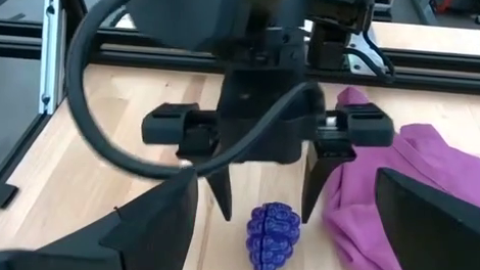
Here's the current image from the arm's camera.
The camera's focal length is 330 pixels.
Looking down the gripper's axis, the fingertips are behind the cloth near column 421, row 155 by 24.0 cm.
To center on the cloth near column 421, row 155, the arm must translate right.
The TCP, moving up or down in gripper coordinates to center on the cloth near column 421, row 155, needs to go 10.5 cm down.
